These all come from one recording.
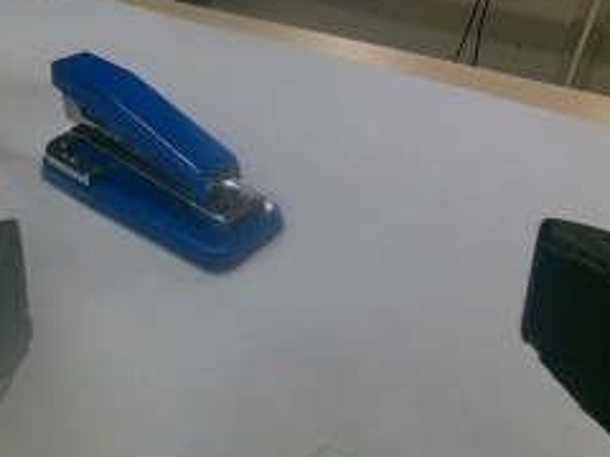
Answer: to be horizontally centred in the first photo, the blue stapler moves right.
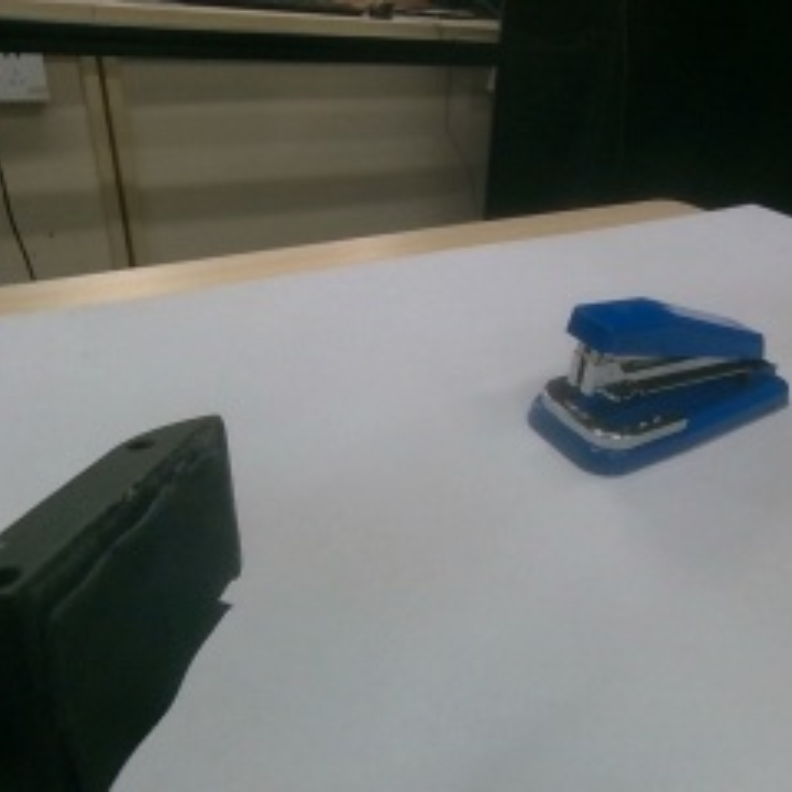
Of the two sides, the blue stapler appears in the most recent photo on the right.
